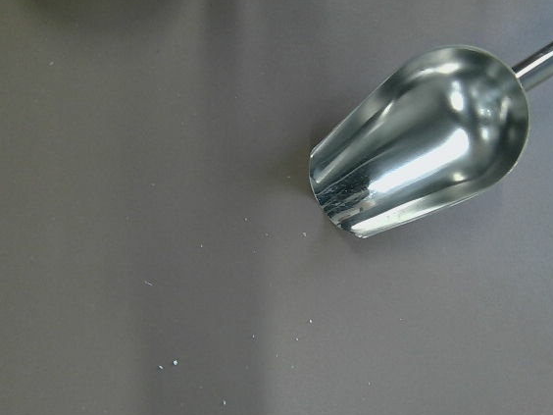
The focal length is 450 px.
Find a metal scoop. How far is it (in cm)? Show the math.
Location: (421, 134)
Edge pixels: (450, 46), (502, 177)
Span in the image = √((502 - 450)² + (177 - 46)²) = 141 px
Real span ≈ 8.9 cm
Depth = focal length · real span / span in the image = 450 · 8.9 / 141 = 28.4 cm
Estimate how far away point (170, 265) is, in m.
0.326
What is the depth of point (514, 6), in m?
0.326
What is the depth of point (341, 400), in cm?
32.5
